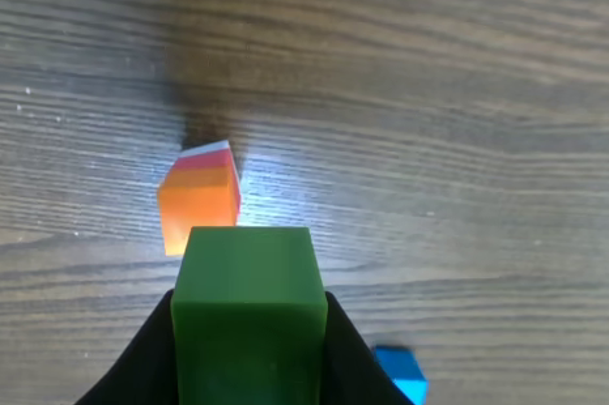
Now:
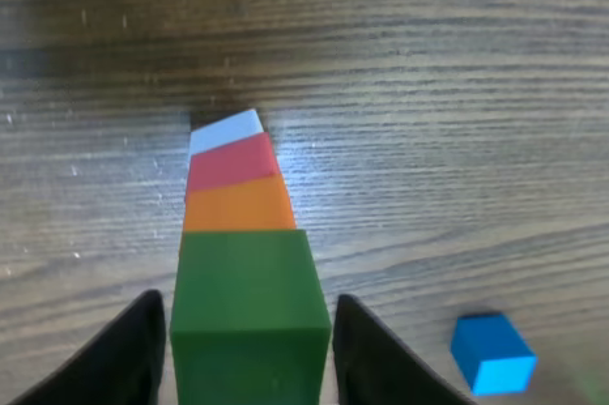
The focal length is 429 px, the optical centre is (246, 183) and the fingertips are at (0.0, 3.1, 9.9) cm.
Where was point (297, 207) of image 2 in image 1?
[251, 222]
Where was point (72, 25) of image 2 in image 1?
[119, 64]
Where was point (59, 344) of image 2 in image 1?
[40, 312]
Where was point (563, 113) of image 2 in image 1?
[447, 181]
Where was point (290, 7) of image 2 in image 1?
[262, 77]
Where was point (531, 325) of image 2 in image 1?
[434, 366]
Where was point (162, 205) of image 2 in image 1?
[150, 203]
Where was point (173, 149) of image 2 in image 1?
[166, 161]
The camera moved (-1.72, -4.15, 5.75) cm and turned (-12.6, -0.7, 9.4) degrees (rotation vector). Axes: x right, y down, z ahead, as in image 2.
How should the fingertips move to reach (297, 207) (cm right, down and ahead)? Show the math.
In image 1: (251, 222)
Lens distortion: small
Without the rotation = (251, 222) rotated by (12.6, 0.7, -9.4) degrees = (255, 126)
Shift in y = 126 - 207 = -81 px
Pixels from centre = 126 - 183 = -57 px
Depth = (focal length × move down - pixels from centre × move ahead) / shift = (429 × (-4.15) - (-57) × 5.75) / (-81) = (-1780.35 - (-327.75)) / (-81) = -1452.6 / (-81) = 17.9 cm
Right of the camera = (x - centre x) × depth / focal length = (297 - 246) × 17.9 / 429 = 2.1 cm
Down from the camera = (y - centre y) × depth / focal length = (207 - 183) × 17.9 / 429 = 1.0 cm
Offset = (right, down, depth) - fingertips = (2.1, 1.0, 17.9) - (0.0, 3.1, 9.9) = (2.1, -2.1, 8.0) cm
Between the fingers? no
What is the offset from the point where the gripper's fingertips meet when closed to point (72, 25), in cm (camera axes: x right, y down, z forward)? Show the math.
In image 1: (119, 64)
Lens distortion: small
Without the rotation = (119, 64) rotated by (12.6, 0.7, -9.4) degrees = (87, -20)
Shift in y = -20 - 25 = -45 px
Pixels from centre = -20 - 183 = -203 px
Depth = (focal length × move down - pixels from centre × move ahead) / shift = (429 × (-4.15) - (-203) × 5.75) / (-45) = (-1780.35 - (-1167.25)) / (-45) = -613.1 / (-45) = 13.6 cm
Right of the camera = (x - centre x) × depth / focal length = (72 - 246) × 13.6 / 429 = -5.5 cm
Down from the camera = (y - centre y) × depth / focal length = (25 - 183) × 13.6 / 429 = -5.0 cm
Offset = (right, down, depth) - fingertips = (-5.5, -5.0, 13.6) - (0.0, 3.1, 9.9) = (-5.5, -8.1, 3.7) cm
Between the fingers? no
